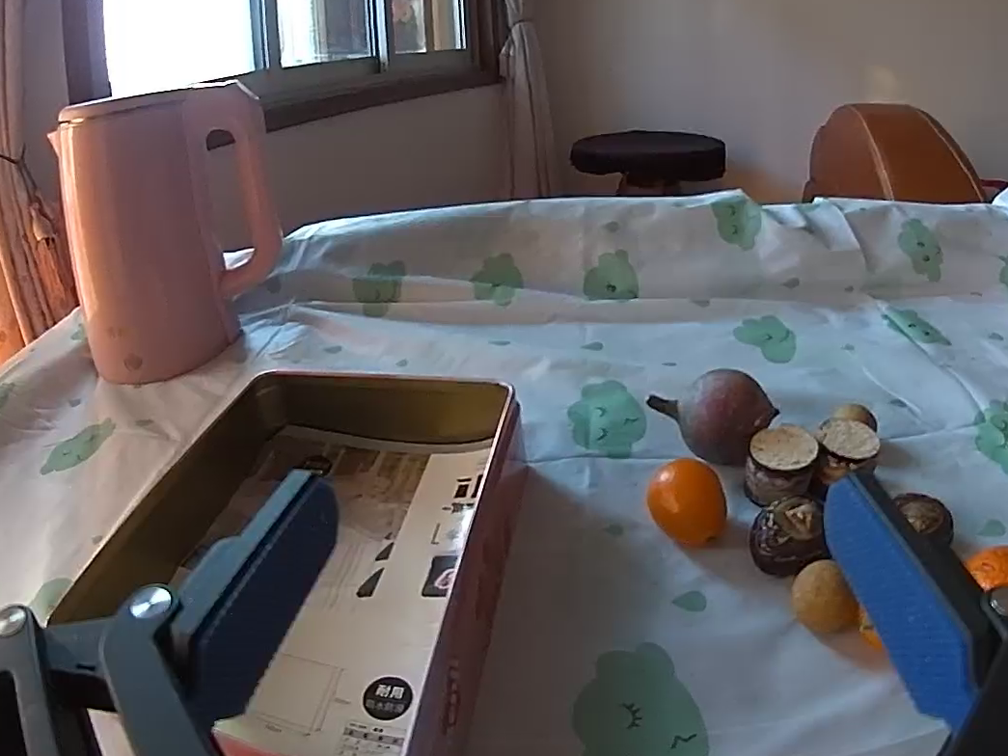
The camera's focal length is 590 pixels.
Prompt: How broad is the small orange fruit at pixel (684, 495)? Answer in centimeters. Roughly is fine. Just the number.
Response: 3

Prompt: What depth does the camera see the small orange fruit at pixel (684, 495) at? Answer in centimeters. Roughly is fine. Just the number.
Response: 23

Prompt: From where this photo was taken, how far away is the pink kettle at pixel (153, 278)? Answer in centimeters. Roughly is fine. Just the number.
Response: 36

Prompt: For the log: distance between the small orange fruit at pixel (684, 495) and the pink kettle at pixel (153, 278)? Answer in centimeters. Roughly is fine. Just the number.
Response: 39

